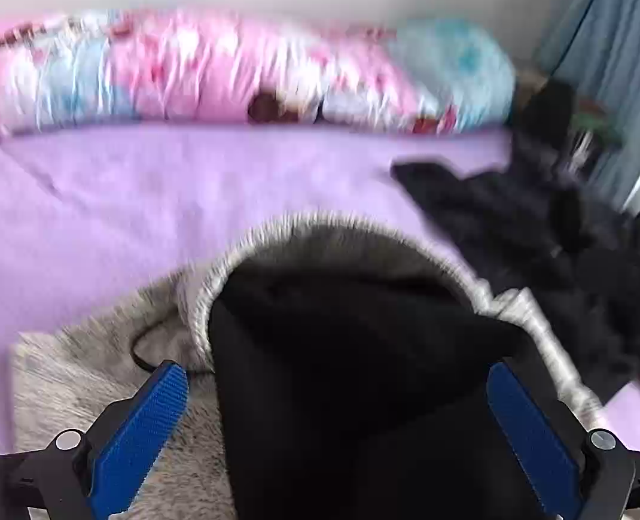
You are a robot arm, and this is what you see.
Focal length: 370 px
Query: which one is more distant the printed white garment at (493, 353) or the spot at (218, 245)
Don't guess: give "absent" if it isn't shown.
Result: absent
Query: is the purple bed sheet at (41, 234) further away than 20cm from cam
Return a boolean. Don't guess: give "absent" if it isn't shown.
Result: True
Query: Please identify which of the spot at (193, 48) and the spot at (517, 33) is nearest the camera.
Result: The spot at (193, 48).
Query: How far away does the spot at (68, 339) sit from the point where this was shot?
Result: 25.9cm.
